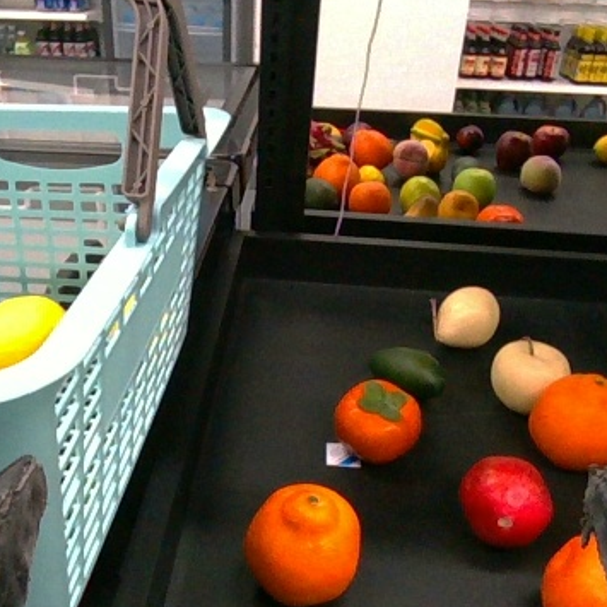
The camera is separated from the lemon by forty-eight centimetres.
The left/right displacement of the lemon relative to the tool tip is eighteen centimetres to the left.
